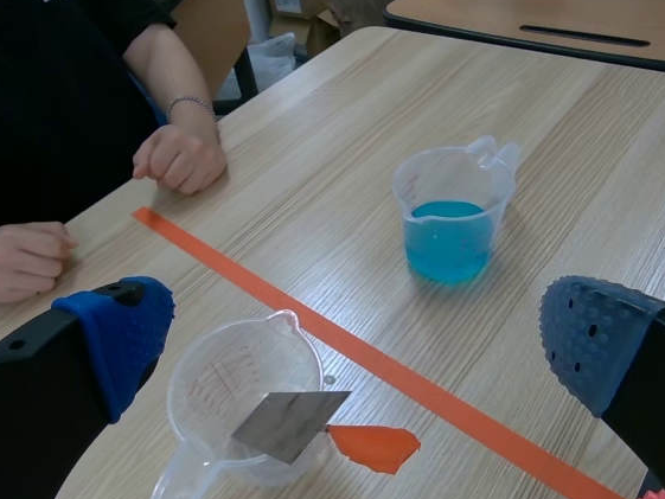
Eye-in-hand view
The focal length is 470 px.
Width-wise, the blue liquid located at <449, 250> comes in at 2.7 inches.
Of the cup located at <452, 191> and the blue liquid located at <449, 250>, the one nearer the lens is the blue liquid.
